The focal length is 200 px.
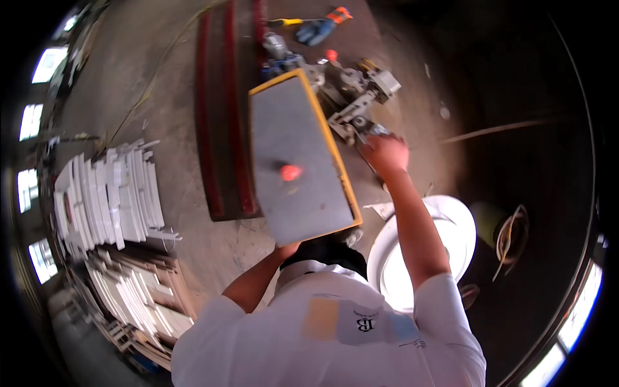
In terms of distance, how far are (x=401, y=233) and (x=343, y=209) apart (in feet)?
0.535

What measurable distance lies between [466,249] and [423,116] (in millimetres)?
1084

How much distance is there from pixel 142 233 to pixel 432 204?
1.791 m

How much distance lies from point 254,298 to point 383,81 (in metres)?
0.695

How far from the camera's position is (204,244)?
1576mm

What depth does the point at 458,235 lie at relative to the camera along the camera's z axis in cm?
57.0

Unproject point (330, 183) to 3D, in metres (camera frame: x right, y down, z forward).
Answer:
(0.035, -0.022, 0.333)

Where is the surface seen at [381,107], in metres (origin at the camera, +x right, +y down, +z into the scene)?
(0.224, -0.275, 0.543)

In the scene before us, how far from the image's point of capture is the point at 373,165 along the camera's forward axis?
1.461 feet

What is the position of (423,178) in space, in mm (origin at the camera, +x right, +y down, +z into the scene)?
(880, -134, 1354)

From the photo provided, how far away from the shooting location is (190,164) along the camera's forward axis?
1467 mm

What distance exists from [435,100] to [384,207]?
1.204 m

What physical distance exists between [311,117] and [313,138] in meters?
0.036

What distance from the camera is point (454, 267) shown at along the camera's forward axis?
597 millimetres

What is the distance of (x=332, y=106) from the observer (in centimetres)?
53.3

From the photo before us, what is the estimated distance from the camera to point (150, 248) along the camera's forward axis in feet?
5.351

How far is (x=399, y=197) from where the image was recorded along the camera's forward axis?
0.395 metres

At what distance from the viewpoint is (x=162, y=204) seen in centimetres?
159.5
